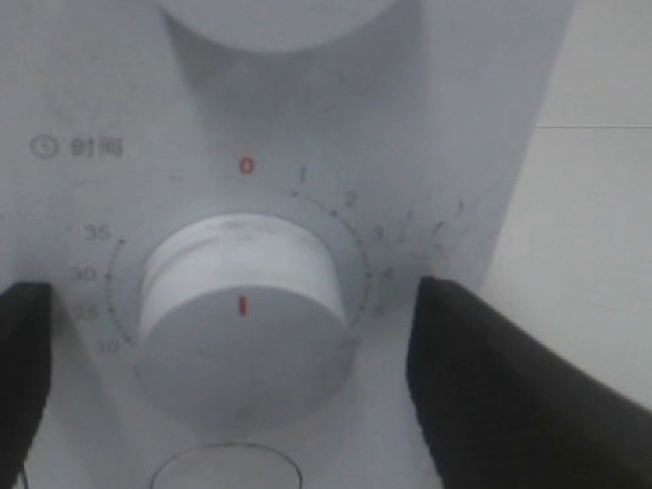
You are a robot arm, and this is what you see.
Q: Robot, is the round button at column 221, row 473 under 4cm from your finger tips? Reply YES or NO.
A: NO.
